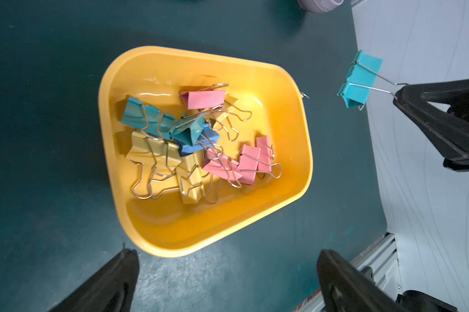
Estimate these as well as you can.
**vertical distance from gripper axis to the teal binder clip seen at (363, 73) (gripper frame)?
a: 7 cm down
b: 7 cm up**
b: 7 cm up

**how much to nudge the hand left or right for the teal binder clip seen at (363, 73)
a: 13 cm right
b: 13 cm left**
a: 13 cm right

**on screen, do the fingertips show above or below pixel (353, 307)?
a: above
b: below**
a: above

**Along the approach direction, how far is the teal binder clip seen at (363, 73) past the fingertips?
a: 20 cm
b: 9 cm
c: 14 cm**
c: 14 cm

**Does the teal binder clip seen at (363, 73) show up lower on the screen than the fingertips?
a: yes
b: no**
b: no

